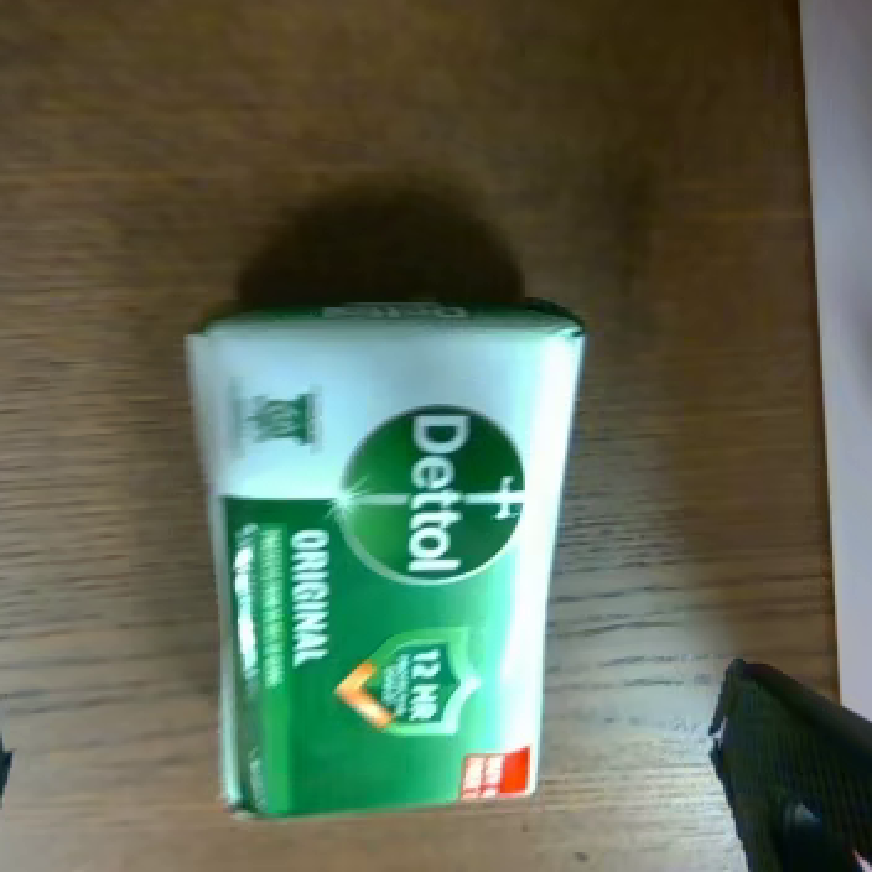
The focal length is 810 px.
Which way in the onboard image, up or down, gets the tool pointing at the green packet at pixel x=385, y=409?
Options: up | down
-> up
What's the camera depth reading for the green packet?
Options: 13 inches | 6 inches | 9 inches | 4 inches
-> 4 inches
